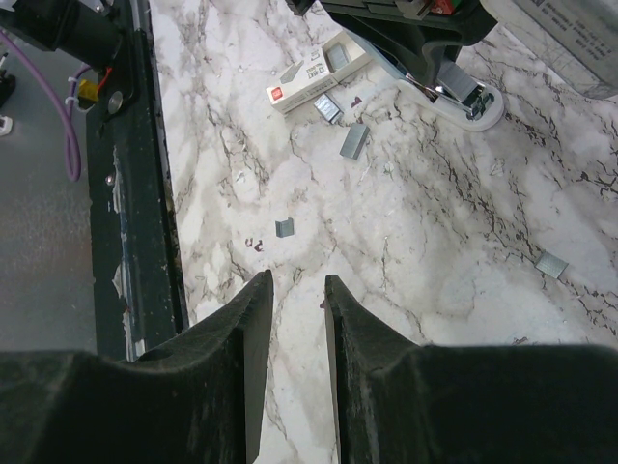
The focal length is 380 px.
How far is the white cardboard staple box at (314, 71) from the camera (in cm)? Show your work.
Real size: about 2.9 cm
Edge pixels: (305, 58), (327, 90)
Apparent size = sqrt((327 - 305)^2 + (90 - 58)^2) = 39 px
Depth = focal length * real size / apparent size = 380 * 2.9 / 39 = 28.3 cm
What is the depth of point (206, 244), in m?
0.34
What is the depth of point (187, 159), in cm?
38.2
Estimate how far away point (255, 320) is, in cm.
10.7
